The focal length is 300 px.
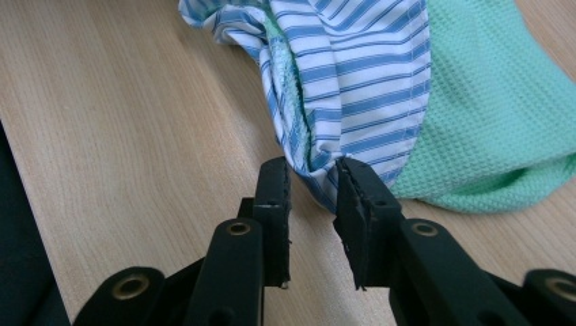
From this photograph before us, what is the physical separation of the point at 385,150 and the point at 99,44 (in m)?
0.144

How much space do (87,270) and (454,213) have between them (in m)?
0.157

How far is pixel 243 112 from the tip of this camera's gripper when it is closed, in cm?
5.1

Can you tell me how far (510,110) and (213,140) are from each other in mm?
134

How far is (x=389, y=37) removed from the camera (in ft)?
0.404

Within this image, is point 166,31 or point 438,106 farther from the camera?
point 166,31

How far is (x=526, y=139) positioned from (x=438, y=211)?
0.048 metres

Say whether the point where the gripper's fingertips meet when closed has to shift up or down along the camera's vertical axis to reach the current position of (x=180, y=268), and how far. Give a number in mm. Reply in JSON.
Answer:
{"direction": "down", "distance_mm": 36}

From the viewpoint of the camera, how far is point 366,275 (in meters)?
0.072

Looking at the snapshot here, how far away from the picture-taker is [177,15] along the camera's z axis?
153 millimetres

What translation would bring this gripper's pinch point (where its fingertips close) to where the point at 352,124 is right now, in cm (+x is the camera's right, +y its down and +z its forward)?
(1.6, -2.1, 0.0)

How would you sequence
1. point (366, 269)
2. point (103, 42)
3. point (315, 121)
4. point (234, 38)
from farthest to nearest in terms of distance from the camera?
point (103, 42)
point (234, 38)
point (315, 121)
point (366, 269)

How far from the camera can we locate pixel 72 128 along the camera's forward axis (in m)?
0.132

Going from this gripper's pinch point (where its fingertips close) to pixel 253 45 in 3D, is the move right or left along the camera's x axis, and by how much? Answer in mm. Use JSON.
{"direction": "left", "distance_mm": 22}

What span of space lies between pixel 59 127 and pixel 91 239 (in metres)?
0.054

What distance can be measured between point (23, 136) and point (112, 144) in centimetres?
3.8

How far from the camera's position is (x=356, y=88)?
0.369 ft

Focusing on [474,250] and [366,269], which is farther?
[474,250]

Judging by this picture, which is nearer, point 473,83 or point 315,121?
point 315,121

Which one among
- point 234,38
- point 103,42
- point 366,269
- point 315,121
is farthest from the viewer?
point 103,42

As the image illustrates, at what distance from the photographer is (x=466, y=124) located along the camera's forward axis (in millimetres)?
127

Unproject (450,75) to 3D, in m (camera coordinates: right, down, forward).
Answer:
(0.072, -0.039, 0.130)

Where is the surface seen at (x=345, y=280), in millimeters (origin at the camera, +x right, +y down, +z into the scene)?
(24, 49, 122)

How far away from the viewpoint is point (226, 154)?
134mm

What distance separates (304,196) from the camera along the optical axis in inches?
5.16

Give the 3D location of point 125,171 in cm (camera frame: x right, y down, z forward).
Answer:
(-7.0, 0.4, 12.8)

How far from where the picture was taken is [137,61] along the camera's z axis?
144 millimetres
